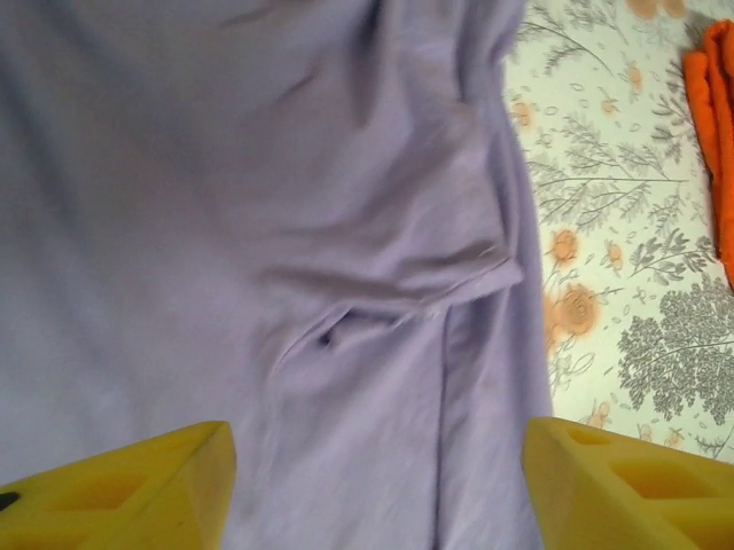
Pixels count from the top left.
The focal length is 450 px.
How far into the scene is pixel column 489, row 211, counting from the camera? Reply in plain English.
Approximately 9.4 in.
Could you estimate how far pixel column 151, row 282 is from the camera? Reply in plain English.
Somewhere near 6.5 in.
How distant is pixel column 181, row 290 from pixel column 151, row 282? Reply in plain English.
Looks like 0.4 in.
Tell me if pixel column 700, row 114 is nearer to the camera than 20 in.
yes
